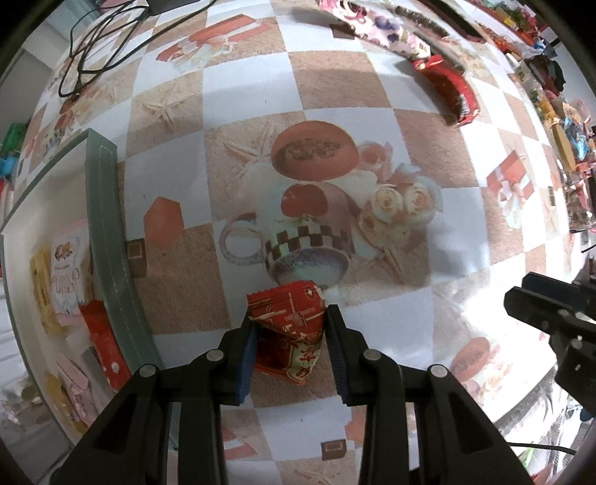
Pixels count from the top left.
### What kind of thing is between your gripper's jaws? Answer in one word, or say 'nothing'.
Packet

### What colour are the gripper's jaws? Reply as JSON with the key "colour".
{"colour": "black"}

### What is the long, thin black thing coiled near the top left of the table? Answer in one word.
Cable

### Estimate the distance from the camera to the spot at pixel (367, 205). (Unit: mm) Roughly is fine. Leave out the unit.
131

